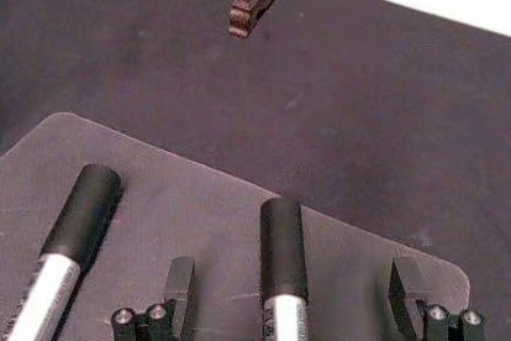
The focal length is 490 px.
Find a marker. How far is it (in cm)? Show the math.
Location: (72, 242)
Opposite edges: (30, 287), (66, 304)
Apparent size = √((66 - 30)² + (304 - 287)²) = 40 px
Actual size ≈ 1.5 cm
Depth = focal length · actual size / apparent size = 490 · 1.5 / 40 = 18.4 cm
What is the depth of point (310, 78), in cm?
30.8
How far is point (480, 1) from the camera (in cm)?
35.5
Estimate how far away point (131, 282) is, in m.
0.203
